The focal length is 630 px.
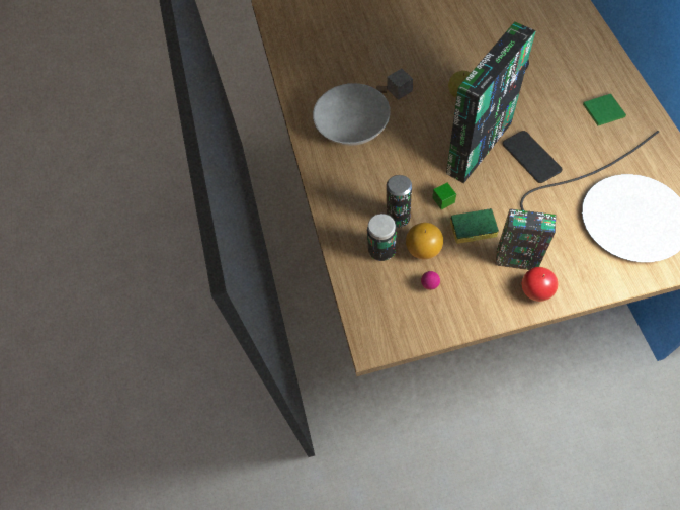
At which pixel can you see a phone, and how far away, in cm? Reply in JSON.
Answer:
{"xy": [532, 157], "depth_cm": 145.9}

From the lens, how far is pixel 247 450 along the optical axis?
179.9 centimetres

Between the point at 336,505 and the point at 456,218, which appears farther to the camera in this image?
the point at 336,505

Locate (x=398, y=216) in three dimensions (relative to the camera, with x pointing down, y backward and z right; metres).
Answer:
(-0.084, -1.359, 0.126)

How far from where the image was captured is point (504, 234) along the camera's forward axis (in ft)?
4.094

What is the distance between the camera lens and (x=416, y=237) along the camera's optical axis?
51.65 inches

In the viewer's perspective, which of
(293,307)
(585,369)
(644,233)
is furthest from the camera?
(293,307)

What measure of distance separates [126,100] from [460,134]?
5.339 ft

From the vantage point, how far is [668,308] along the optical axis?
5.619 ft

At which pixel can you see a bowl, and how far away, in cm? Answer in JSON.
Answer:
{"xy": [351, 113], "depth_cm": 156.3}

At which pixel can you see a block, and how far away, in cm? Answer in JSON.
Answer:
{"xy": [444, 195], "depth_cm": 139.2}

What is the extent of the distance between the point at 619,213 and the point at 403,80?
1.932 ft

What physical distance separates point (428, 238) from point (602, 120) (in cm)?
55.0

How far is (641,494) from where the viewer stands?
1679 mm

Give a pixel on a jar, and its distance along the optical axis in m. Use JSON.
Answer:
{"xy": [381, 237], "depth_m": 1.275}

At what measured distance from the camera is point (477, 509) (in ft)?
5.536

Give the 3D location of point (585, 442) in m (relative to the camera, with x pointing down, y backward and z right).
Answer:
(0.518, -1.750, 0.677)

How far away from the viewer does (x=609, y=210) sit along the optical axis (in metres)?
1.384

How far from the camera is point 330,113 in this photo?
1555 millimetres

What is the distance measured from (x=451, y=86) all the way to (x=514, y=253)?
1.576 feet

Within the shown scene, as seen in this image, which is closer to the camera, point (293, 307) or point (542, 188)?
point (542, 188)
